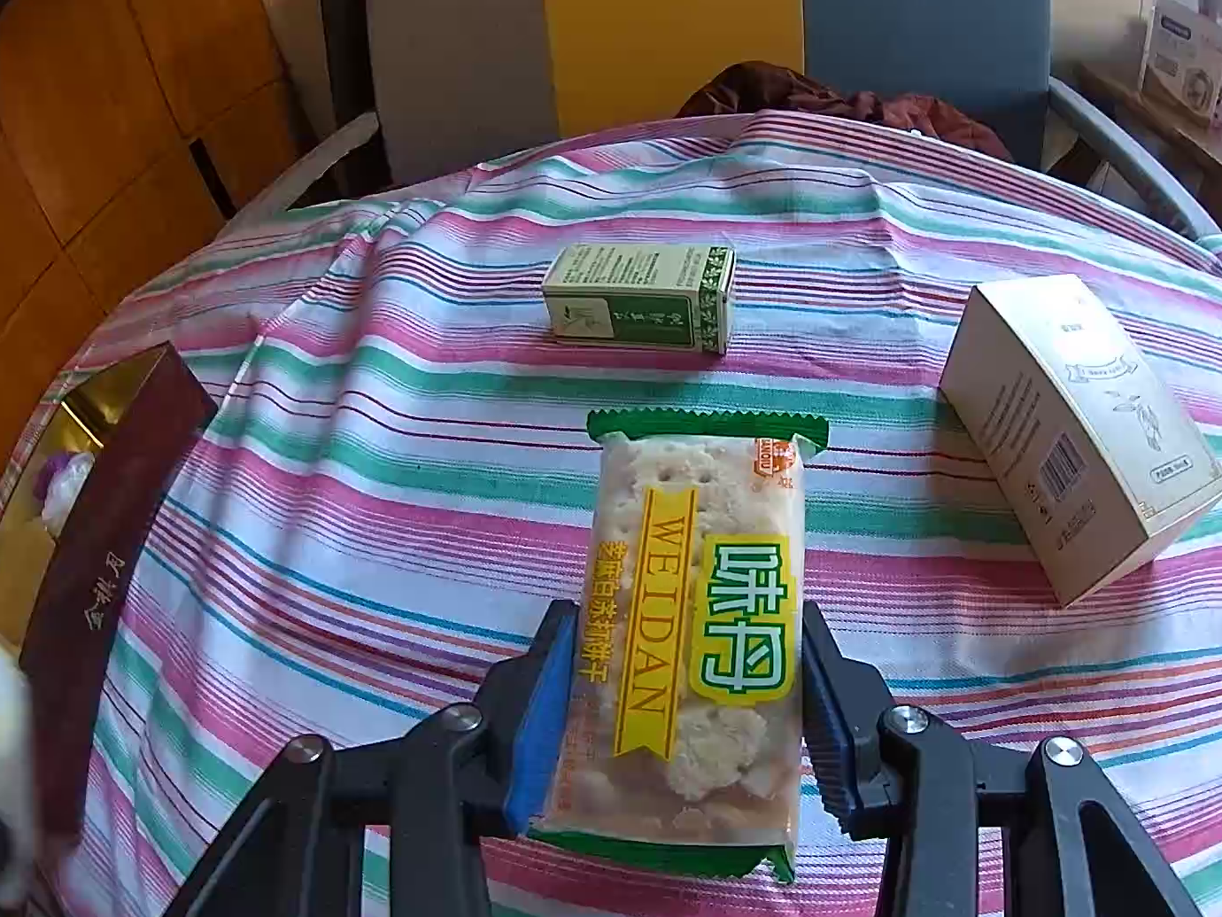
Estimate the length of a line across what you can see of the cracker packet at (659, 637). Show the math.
True size ≈ 4.5 cm
Edge pixels: (578, 631), (800, 648)
Apparent size = √((800 - 578)² + (648 - 631)²) = 223 px
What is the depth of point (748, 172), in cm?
27.9
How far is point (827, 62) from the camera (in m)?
0.578
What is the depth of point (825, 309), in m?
0.217
